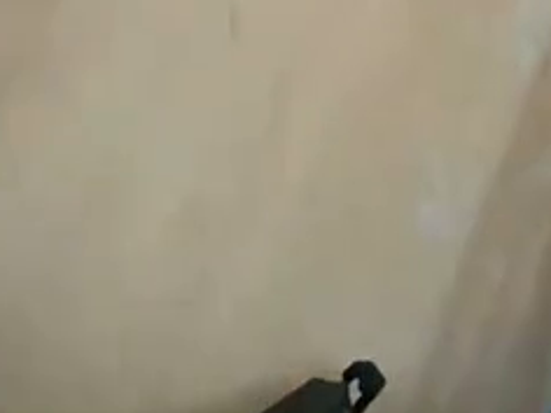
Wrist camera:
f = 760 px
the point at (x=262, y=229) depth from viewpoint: 3.8in
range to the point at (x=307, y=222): 3.9in
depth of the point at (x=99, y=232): 3.5in
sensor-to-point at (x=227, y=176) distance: 3.8in
